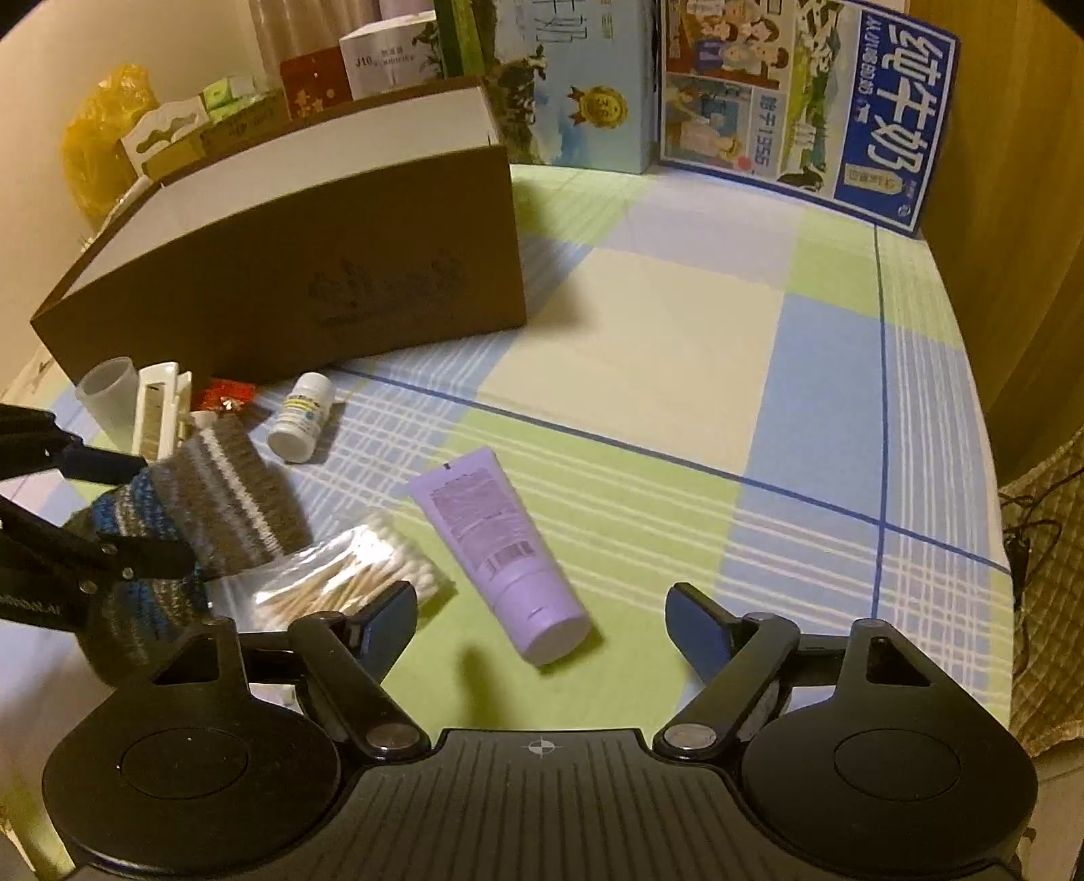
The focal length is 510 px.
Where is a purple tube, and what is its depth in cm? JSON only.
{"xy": [494, 535], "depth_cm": 19.5}
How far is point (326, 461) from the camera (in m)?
0.256
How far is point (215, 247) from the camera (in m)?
0.212
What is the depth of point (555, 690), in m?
0.177
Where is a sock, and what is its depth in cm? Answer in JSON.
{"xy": [224, 488], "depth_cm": 20.5}
